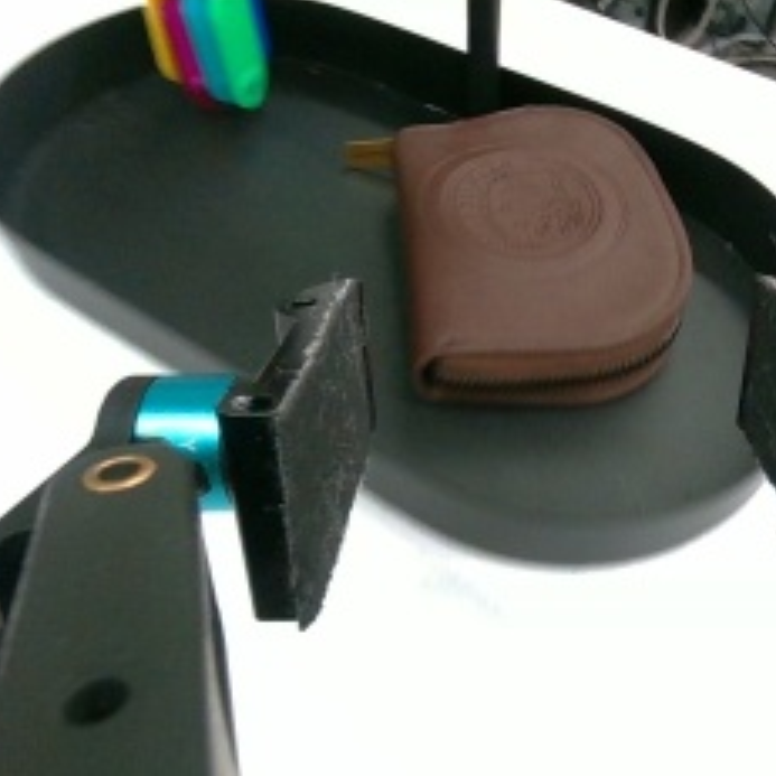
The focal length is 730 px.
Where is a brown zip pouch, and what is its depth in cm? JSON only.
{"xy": [545, 250], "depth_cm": 21.4}
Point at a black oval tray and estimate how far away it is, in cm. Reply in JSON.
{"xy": [92, 186], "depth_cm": 26.9}
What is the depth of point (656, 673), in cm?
17.4
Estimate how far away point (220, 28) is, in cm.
24.8
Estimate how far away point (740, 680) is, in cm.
17.3
